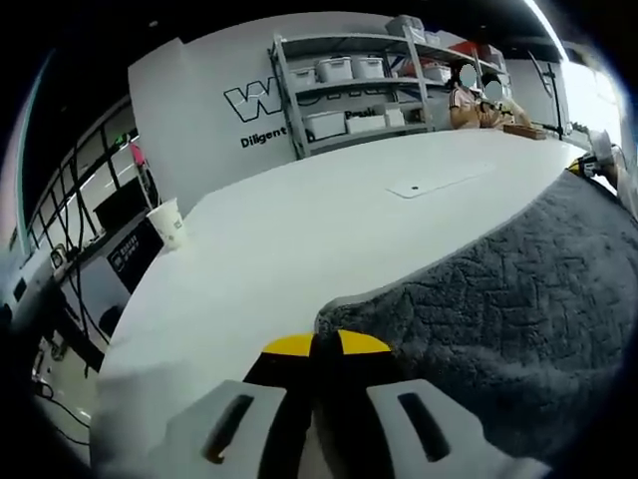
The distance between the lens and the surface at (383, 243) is 196 mm.
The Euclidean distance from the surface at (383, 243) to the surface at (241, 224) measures 243 mm.
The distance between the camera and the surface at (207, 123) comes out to 1846 mm.
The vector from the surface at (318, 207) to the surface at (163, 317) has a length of 258 mm.
